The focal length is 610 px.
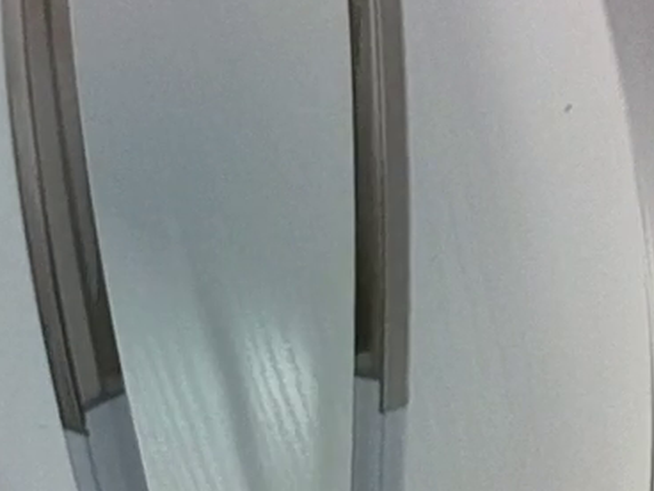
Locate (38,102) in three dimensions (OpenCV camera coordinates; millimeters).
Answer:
(-78, -41, 152)

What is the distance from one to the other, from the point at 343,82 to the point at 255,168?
3.2cm

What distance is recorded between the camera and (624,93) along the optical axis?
162 millimetres

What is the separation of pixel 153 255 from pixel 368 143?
0.214 feet

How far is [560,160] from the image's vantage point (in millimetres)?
163

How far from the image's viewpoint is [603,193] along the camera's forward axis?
0.165 meters

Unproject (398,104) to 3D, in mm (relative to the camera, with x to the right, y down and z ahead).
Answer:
(19, -37, 157)

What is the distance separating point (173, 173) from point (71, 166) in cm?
2.9

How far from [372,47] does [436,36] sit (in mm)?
17

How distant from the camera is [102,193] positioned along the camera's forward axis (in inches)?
6.21

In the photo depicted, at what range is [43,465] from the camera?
0.569 feet

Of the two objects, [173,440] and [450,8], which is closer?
[450,8]

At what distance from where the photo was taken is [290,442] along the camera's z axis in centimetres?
17.5

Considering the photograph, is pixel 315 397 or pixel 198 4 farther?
pixel 315 397

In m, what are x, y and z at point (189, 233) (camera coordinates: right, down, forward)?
(-0.037, -0.003, 0.161)

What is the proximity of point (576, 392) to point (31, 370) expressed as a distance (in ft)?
0.553

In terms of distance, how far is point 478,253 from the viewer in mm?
167

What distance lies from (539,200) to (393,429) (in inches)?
3.11

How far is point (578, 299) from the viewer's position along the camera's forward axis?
0.561ft

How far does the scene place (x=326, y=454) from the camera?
0.177 meters
